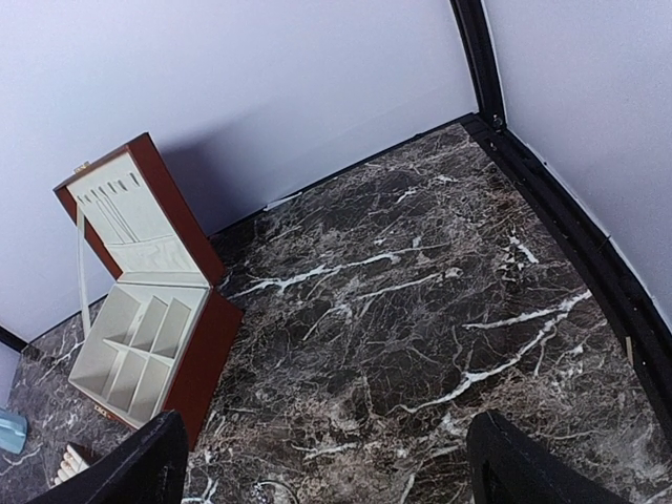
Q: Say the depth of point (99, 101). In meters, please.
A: 0.376
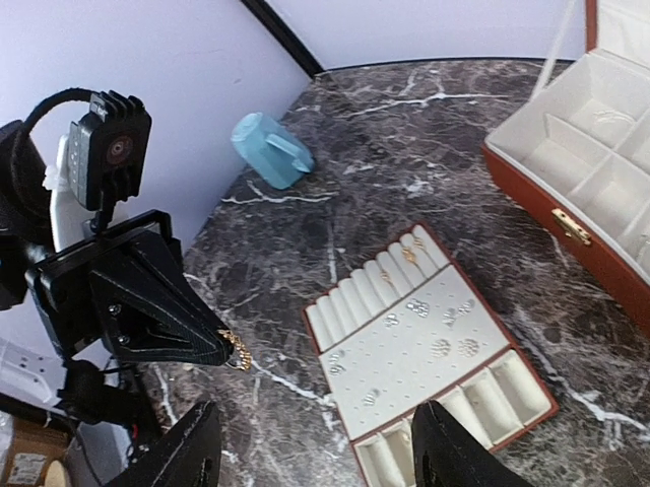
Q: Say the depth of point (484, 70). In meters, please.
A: 0.402
